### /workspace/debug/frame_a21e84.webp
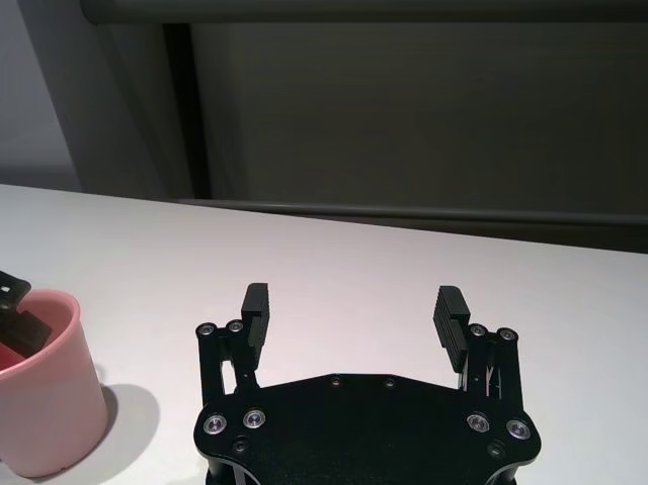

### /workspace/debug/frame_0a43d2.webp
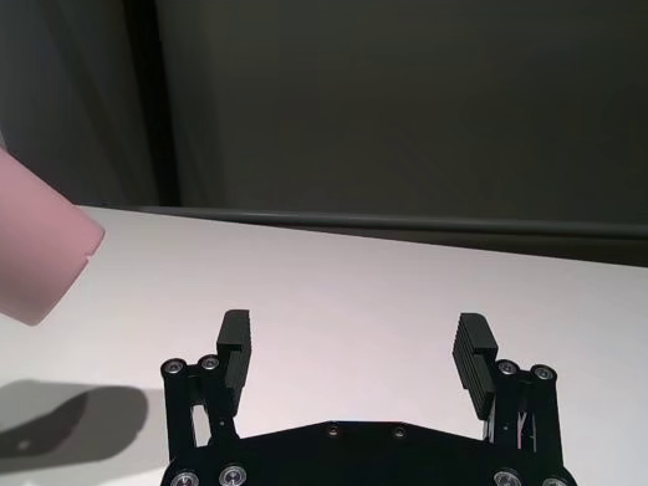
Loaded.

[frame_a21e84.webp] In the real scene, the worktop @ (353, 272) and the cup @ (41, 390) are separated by 255 mm, point to point.
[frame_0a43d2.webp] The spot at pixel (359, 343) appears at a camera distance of 331 mm.
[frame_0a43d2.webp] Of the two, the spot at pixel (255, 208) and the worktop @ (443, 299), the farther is the spot at pixel (255, 208).
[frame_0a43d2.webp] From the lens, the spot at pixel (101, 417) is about 275 mm away.
